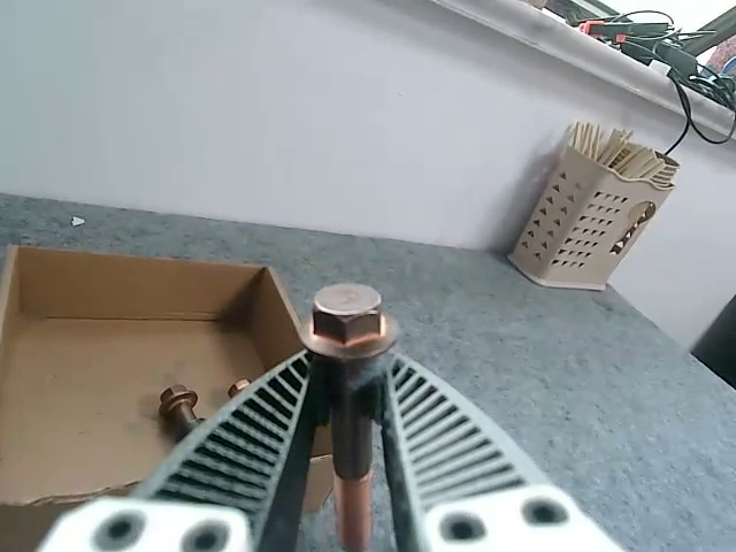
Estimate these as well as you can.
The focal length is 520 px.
I need to know which is nearer the camera, the spot at pixel (133, 350) or the spot at pixel (63, 131).
Answer: the spot at pixel (133, 350)
Compute the depth of the spot at pixel (173, 338) in camera coordinates. (Unit: metres)
Answer: 0.340 metres
What depth would a depth sensor at the camera report for the spot at pixel (569, 447)? (Unit: metres)
Answer: 0.401 metres
